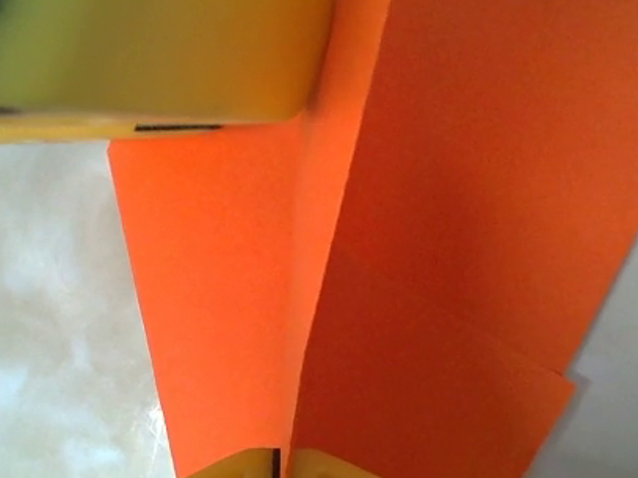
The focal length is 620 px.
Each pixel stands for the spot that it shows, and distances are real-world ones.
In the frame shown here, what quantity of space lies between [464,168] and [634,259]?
0.027 metres

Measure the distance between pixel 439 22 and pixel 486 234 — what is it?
1.35 inches

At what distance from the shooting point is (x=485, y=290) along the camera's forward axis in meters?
0.096

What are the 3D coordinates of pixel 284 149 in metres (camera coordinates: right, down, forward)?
(-0.007, -0.016, 0.114)

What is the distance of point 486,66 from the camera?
0.098m

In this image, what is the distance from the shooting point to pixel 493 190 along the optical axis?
0.316 feet

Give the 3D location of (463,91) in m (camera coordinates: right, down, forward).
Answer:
(0.022, -0.023, 0.099)

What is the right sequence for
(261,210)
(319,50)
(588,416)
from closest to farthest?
1. (319,50)
2. (588,416)
3. (261,210)

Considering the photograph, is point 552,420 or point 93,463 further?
point 93,463

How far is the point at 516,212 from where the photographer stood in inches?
3.75

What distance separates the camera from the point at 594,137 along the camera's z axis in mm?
93

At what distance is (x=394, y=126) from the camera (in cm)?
10.1

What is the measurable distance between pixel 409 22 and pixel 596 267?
0.047 metres

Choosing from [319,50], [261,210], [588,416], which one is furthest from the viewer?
[261,210]

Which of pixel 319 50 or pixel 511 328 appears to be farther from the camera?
pixel 511 328

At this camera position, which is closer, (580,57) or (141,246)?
(580,57)

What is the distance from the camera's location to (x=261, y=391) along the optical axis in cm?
10.8

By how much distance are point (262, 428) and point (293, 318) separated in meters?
0.020

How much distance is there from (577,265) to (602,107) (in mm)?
24

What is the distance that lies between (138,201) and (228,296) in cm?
3.0

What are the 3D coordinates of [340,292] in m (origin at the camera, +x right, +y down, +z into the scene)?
(0.003, 0.009, 0.102)

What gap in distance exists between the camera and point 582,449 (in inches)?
3.50

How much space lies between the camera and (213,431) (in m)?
0.110
